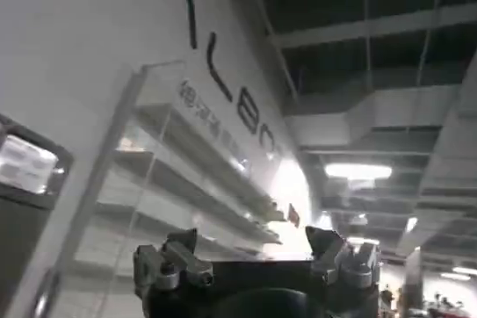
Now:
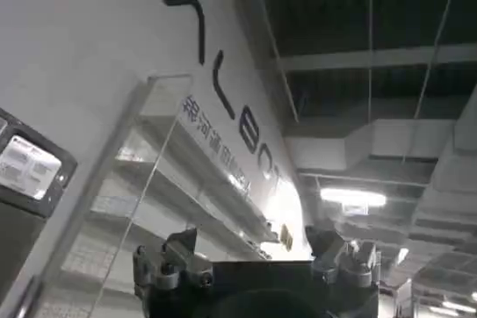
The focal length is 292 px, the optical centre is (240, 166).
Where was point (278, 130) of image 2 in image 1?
[278, 109]
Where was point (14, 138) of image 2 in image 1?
[8, 137]
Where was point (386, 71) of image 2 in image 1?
[385, 40]
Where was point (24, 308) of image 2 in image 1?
[44, 298]
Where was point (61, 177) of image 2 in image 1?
[59, 172]
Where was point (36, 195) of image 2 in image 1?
[37, 190]
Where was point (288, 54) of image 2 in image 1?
[283, 31]
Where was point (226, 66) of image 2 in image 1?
[220, 48]
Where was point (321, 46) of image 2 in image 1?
[315, 20]
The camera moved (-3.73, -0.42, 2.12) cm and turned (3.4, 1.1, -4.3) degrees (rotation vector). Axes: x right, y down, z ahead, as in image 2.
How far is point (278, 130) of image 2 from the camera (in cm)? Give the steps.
Same point in image 1: (278, 109)
Lens distortion: small
With the camera's turn undone = (278, 109) rotated by (-3.4, -1.1, 4.3) degrees = (275, 130)
Shift in x = 275 - 278 = -3 px, too small to triangulate
Depth ≈ 493.9 cm
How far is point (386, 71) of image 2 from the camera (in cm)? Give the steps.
Same point in image 1: (385, 40)
Lens distortion: small
With the camera's turn undone = (385, 40) rotated by (-3.4, -1.1, 4.3) degrees = (383, 72)
Shift in x = 383 - 386 = -3 px, too small to triangulate
Depth ≈ 438.1 cm
